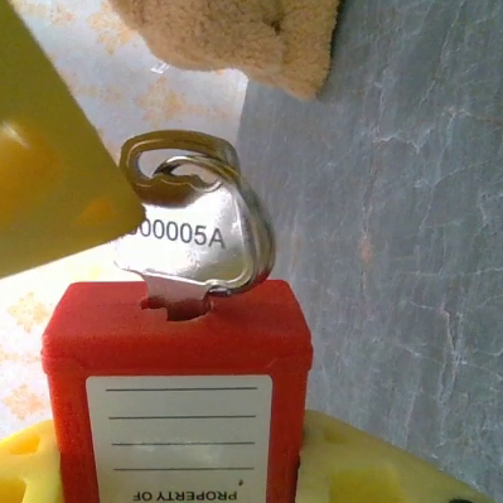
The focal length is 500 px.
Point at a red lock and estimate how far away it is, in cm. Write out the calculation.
Position in the image: (178, 414)
Edge pixels: (54, 421), (301, 421)
Size in pixels = 301 − 54 = 247 px
Real size ≈ 3.6 cm
Depth = focal length × real size / size in pixels = 500 × 3.6 / 247 = 7.3 cm
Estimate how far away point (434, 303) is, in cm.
21.6
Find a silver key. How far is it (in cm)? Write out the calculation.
Position in the image: (203, 243)
Edge pixels: (140, 137), (219, 296)
Size in pixels = √((219 − 140)² + (296 − 137)²) = 178 px
Real size ≈ 2.6 cm
Depth = focal length × real size / size in pixels = 500 × 2.6 / 178 = 7.3 cm
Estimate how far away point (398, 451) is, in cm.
7.3
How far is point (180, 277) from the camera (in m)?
0.074
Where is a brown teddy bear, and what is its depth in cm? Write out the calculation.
Position in the image: (256, 17)
Edge pixels: (131, 28), (333, 28)
Size in pixels = 333 − 131 = 202 px
Real size ≈ 14.2 cm
Depth = focal length × real size / size in pixels = 500 × 14.2 / 202 = 35.1 cm
